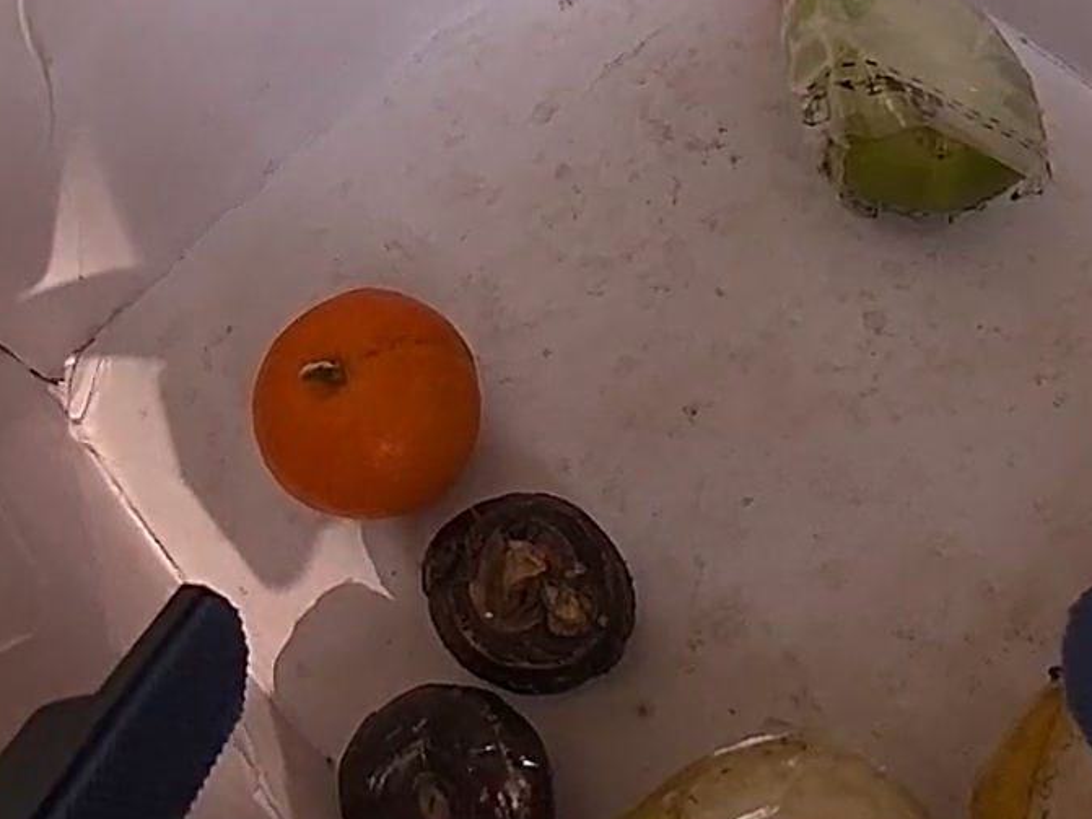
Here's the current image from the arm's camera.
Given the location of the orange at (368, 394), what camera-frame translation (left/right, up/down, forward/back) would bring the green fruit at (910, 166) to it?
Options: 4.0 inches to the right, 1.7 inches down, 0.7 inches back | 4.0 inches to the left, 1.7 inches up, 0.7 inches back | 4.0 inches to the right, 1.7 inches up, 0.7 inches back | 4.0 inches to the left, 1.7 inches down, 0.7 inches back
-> 4.0 inches to the left, 1.7 inches down, 0.7 inches back
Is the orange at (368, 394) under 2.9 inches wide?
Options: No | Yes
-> Yes
